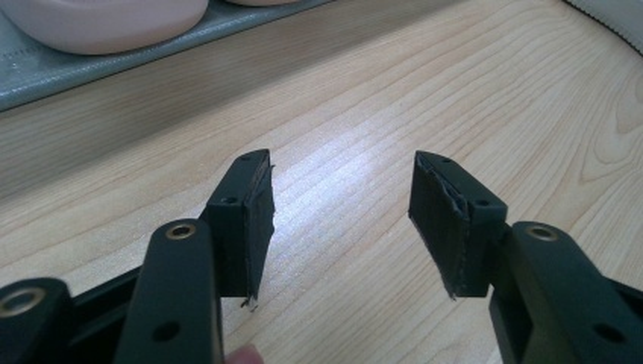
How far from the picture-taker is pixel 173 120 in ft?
0.527

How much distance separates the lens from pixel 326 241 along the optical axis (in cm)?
14.8

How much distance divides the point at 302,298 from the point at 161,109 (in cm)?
11.3

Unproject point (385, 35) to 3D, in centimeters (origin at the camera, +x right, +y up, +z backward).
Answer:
(4.5, 10.3, -23.1)

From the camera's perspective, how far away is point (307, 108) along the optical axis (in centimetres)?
18.3

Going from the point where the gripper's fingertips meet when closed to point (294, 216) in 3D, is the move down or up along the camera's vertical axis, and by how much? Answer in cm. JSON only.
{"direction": "down", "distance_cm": 2.0}

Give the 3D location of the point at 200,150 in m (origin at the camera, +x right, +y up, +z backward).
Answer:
(-0.057, 0.015, -0.156)

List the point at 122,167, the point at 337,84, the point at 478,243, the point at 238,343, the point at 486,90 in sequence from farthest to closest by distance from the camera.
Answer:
the point at 486,90 > the point at 337,84 > the point at 122,167 > the point at 238,343 > the point at 478,243

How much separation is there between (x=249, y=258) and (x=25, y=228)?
10.3 cm

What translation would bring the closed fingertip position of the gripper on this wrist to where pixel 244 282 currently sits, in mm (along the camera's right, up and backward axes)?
(-24, -30, 24)

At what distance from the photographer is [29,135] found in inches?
5.56

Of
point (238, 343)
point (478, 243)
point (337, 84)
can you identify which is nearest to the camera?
point (478, 243)

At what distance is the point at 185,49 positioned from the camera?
0.602 feet

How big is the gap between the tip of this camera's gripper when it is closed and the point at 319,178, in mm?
56

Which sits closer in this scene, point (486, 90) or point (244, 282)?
point (244, 282)

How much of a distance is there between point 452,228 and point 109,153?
0.144m

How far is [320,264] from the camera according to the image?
0.142 m

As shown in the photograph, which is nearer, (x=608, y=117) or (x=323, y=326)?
(x=323, y=326)

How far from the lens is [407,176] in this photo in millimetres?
175

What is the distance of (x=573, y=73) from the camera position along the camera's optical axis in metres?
0.262

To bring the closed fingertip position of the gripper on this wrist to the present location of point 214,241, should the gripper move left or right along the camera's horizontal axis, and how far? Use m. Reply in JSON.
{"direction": "left", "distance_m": 0.031}

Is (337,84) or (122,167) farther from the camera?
(337,84)

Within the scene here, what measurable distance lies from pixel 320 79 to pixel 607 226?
188 millimetres

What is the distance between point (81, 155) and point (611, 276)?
0.876 feet

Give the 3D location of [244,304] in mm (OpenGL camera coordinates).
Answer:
(-30, -47, -128)

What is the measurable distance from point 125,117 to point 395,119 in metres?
0.142

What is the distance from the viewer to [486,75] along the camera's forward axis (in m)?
0.235
